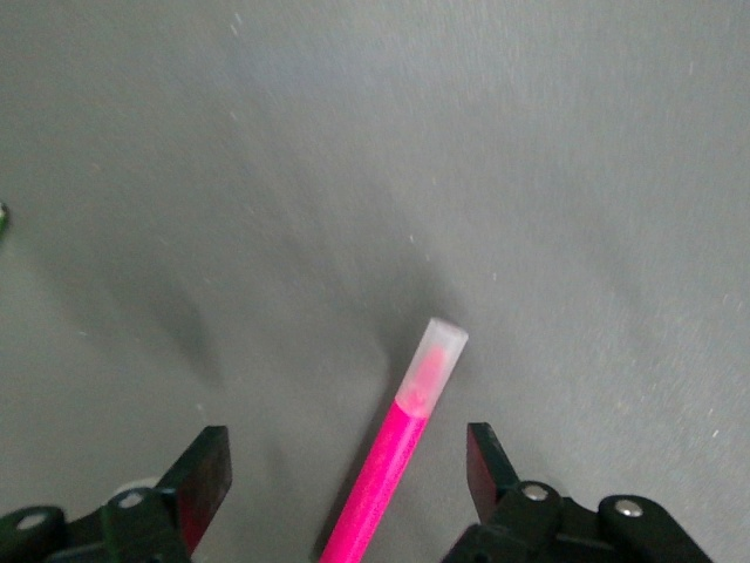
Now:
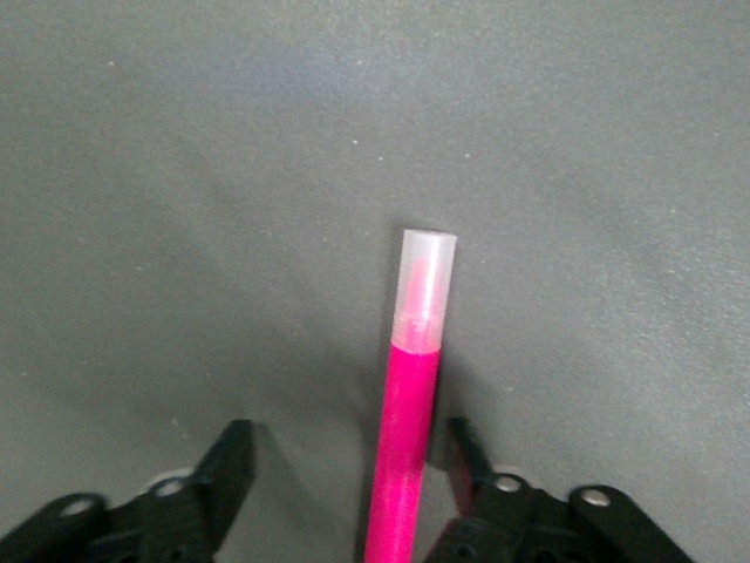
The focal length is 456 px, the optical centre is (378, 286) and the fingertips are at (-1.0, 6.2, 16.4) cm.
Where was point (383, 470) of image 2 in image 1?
[360, 494]
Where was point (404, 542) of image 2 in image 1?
[360, 549]
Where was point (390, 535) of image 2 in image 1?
[351, 542]
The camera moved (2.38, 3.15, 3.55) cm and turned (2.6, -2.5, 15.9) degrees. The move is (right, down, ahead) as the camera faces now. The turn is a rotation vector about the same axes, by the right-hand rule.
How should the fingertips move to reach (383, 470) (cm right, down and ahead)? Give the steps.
Same point in image 1: (360, 494)
Lens distortion: small
Corrected for the turn = (360, 494) rotated by (-2.6, 2.5, -15.9) degrees = (441, 514)
Disparity in x = 441 - 383 = 58 px
Pixels from centre = 441 - 378 = 63 px
Depth = (focal length * move right - pixels from centre * move ahead) / disparity = (456 * 2.38 - 63 * 3.55) / 58 = (1085.28 - 223.65) / 58 = 861.63 / 58 = 14.9 cm
Right of the camera = (x - centre x) * depth / focal length = (383 - 378) * 14.9 / 456 = 0.2 cm
Down from the camera = (y - centre y) * depth / focal length = (470 - 286) * 14.9 / 456 = 6.0 cm
Offset = (right, down, depth) - fingertips = (0.2, 6.0, 14.9) - (-1.0, 6.2, 16.4) = (1.2, -0.2, -1.5) cm
If I closed now, would that point be between the fingertips? yes
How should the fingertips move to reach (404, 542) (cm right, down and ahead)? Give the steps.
Same point in image 1: (360, 549)
Lens distortion: small
Corrected for the turn = (360, 549) rotated by (-2.6, 2.5, -15.9) degrees = (457, 570)
Disparity in x = 457 - 404 = 53 px
Pixels from centre = 457 - 378 = 79 px
Depth = (focal length * move right - pixels from centre * move ahead) / disparity = (456 * 2.38 - 79 * 3.55) / 53 = (1085.28 - 280.45) / 53 = 804.83 / 53 = 15.2 cm
Right of the camera = (x - centre x) * depth / focal length = (404 - 378) * 15.2 / 456 = 0.9 cm
Down from the camera = (y - centre y) * depth / focal length = (542 - 286) * 15.2 / 456 = 8.5 cm
Offset = (right, down, depth) - fingertips = (0.9, 8.5, 15.2) - (-1.0, 6.2, 16.4) = (1.9, 2.3, -1.2) cm
If I closed now, would that point be between the fingertips? no
